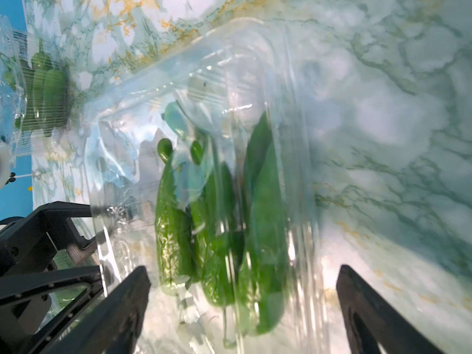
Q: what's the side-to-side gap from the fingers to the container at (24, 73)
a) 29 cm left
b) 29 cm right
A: a
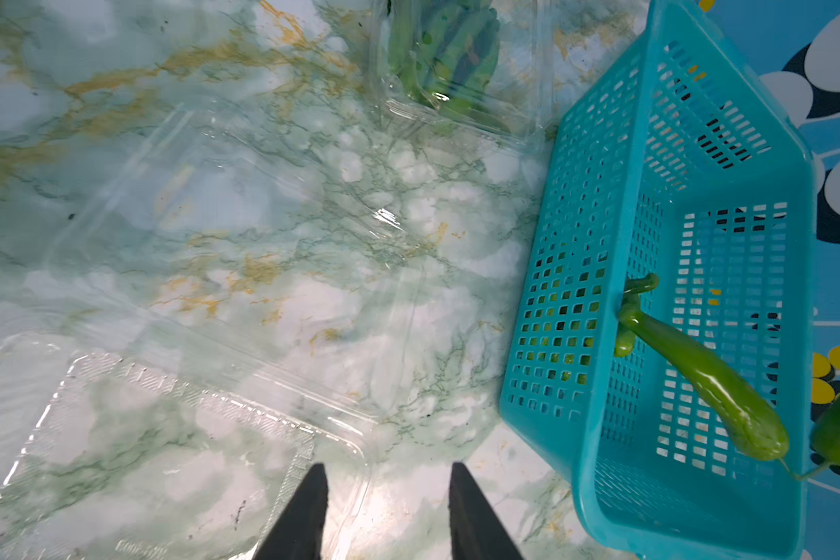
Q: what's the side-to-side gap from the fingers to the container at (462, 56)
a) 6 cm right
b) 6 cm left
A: a
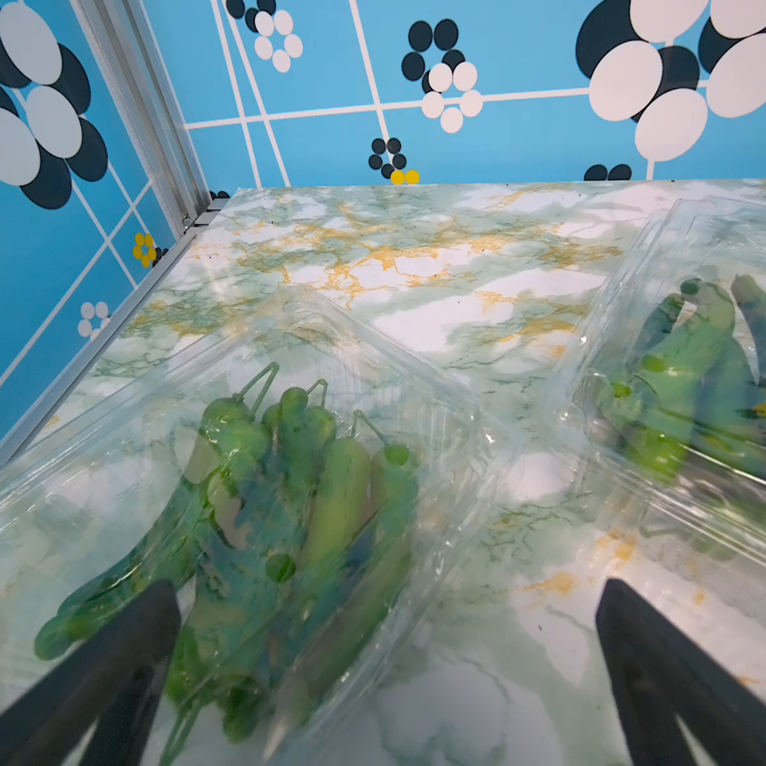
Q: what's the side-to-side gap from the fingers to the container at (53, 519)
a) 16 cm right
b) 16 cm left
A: b
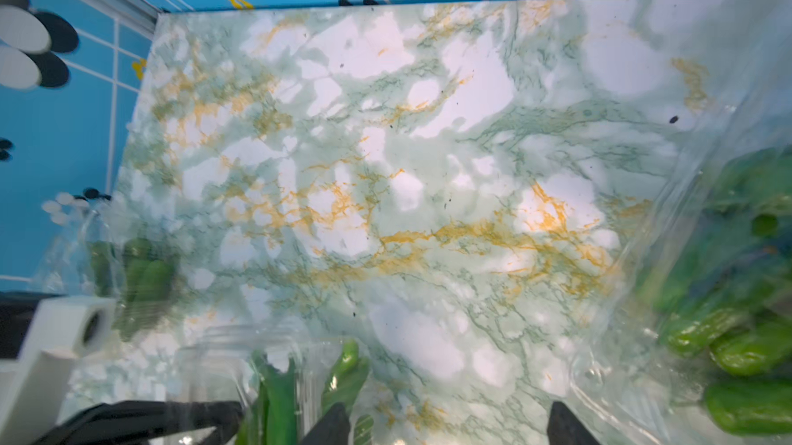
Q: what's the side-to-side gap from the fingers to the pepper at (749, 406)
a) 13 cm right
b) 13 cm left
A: a
